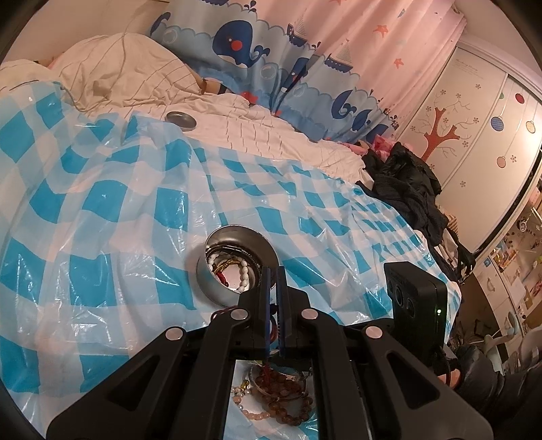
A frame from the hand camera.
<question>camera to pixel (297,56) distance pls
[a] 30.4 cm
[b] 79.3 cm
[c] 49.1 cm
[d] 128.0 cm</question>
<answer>b</answer>
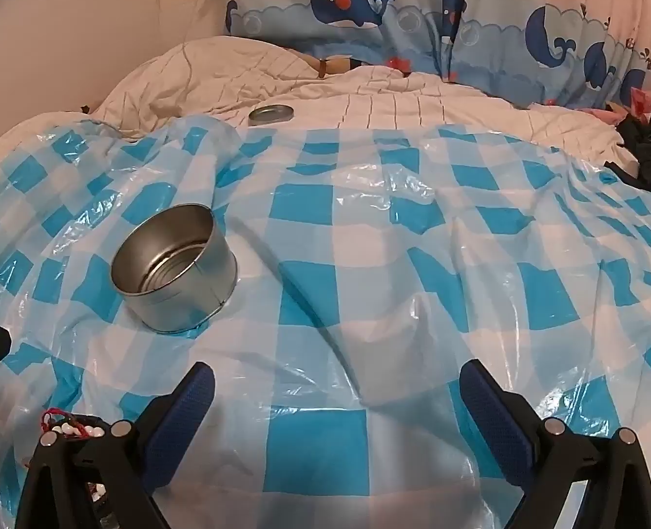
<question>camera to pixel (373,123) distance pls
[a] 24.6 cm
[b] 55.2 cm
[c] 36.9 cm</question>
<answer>b</answer>
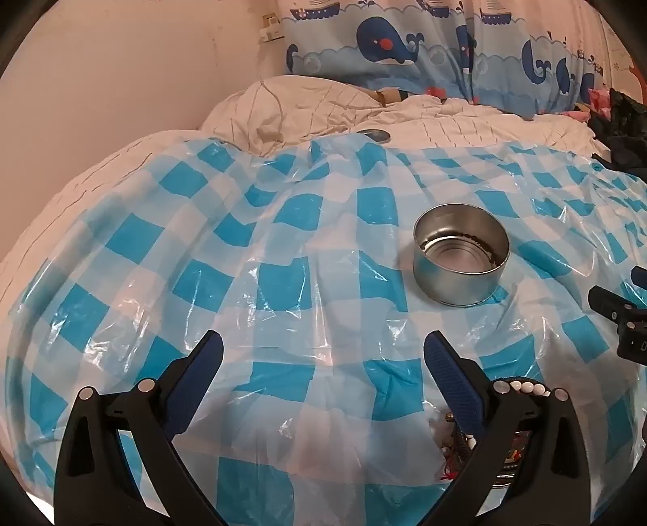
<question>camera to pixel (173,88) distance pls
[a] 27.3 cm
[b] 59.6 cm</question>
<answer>b</answer>
